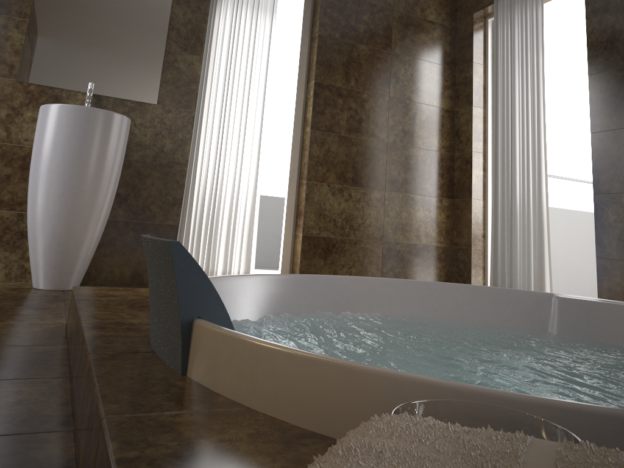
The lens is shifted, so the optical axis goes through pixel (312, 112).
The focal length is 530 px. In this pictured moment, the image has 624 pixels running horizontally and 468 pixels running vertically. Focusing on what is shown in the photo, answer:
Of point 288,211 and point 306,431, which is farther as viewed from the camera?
point 288,211

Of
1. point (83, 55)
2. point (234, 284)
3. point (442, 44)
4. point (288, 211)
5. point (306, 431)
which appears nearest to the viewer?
point (306, 431)

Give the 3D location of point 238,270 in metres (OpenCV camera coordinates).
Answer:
(-0.45, 0.97, 3.23)

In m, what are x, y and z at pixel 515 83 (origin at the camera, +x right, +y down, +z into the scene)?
(1.42, -0.20, 3.67)

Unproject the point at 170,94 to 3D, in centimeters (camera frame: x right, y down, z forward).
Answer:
(-88, -11, 329)

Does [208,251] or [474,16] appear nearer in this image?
[208,251]

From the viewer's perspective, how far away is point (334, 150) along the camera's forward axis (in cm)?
372

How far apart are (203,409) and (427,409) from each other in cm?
31

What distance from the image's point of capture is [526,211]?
11.2 feet

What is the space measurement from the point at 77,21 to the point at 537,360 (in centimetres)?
289

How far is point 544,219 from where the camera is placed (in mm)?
3280

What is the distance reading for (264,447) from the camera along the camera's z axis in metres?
0.59

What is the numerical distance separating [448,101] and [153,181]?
2381 mm

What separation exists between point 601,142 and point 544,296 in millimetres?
1348

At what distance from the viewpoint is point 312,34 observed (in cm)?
391

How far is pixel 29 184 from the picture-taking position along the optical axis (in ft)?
8.64

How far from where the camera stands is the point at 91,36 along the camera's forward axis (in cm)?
314

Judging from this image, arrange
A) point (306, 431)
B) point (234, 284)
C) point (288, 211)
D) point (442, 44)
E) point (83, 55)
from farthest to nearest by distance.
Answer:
1. point (442, 44)
2. point (288, 211)
3. point (83, 55)
4. point (234, 284)
5. point (306, 431)

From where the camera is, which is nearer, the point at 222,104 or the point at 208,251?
the point at 208,251

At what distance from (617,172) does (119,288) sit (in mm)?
2620

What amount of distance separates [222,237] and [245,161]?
0.50m

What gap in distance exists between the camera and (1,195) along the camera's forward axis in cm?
281

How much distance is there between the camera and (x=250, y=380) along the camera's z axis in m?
0.73
